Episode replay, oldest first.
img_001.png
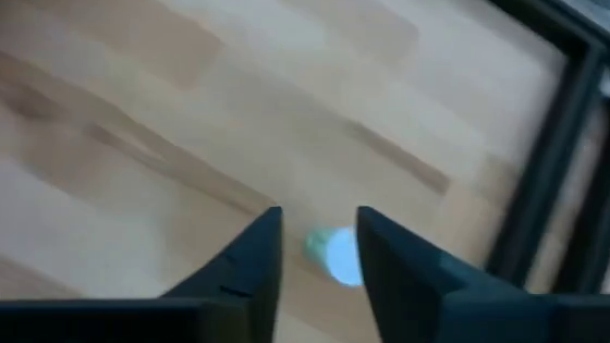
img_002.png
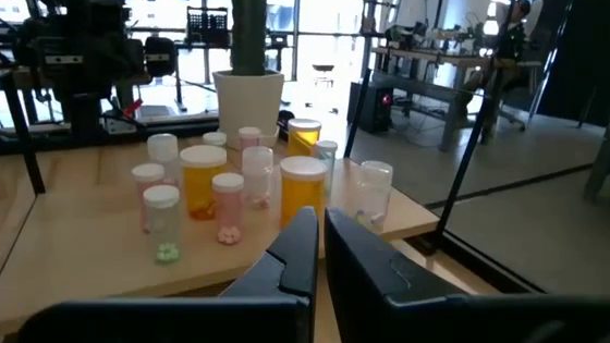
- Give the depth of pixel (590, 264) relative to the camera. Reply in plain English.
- I'd say 169.0 centimeters.
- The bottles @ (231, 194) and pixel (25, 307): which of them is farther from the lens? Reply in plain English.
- The bottles @ (231, 194), I'd say.
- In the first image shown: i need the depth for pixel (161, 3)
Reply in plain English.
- It's about 23.5 centimeters away.
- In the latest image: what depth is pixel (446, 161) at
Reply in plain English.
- Approximately 273.8 centimeters.
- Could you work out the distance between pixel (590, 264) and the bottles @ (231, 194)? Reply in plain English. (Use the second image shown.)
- Just about 200.7 centimeters.
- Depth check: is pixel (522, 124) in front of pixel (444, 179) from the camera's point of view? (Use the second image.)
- no
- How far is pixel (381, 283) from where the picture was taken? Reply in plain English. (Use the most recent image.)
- The camera is 6.4 centimeters from pixel (381, 283).
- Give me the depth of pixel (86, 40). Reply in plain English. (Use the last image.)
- Roughly 46.7 centimeters.
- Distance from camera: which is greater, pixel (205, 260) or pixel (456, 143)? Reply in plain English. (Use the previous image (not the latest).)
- Pixel (456, 143) is further.
